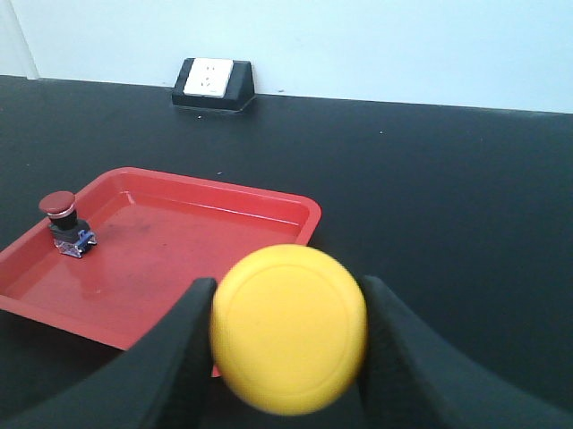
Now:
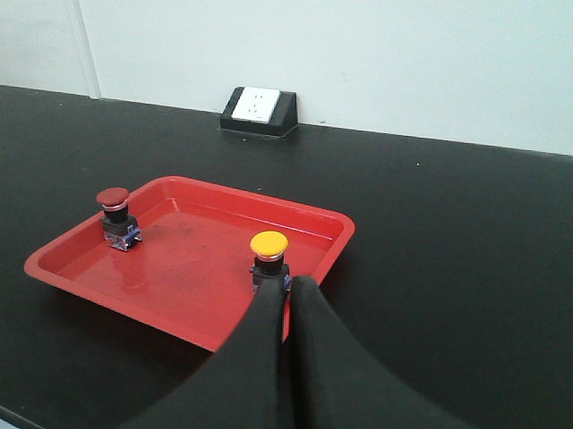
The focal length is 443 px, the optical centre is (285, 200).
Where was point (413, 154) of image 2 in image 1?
[375, 121]
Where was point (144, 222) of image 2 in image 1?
[97, 223]
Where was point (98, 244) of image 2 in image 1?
[49, 252]
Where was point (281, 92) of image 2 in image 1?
[234, 62]
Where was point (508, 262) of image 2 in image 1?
[476, 233]
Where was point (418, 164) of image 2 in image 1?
[381, 133]
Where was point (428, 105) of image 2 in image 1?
[388, 68]
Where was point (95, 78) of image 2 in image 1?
[30, 56]
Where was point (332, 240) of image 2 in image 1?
[299, 226]
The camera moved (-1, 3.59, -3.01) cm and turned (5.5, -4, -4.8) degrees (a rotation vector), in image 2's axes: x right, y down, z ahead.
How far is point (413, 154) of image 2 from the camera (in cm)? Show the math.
In image 1: (375, 121)
Lens distortion: small
Without the rotation = (375, 121) rotated by (-5.5, 4, 4.8) degrees = (411, 172)
Parallax in y = 172 - 154 = 18 px
Pixels from centre = 172 - 200 = -28 px
Depth = (focal length * move down - pixels from centre * move ahead) / parallax = (443 * 3.59 - (-28) * (-3.01)) / 18 = (1590.37 - 84.28) / 18 = 1506.09 / 18 = 83.7 cm
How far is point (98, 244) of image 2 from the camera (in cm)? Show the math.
In image 1: (49, 252)
Lens distortion: small
Without the rotation = (49, 252) rotated by (-5.5, 4, 4.8) degrees = (79, 275)
Parallax in y = 275 - 244 = 31 px
Pixels from centre = 275 - 200 = 75 px
Depth = (focal length * move down - pixels from centre * move ahead) / parallax = (443 * 3.59 - 75 * (-3.01)) / 31 = (1590.37 - (-225.75)) / 31 = 1816.12 / 31 = 58.6 cm
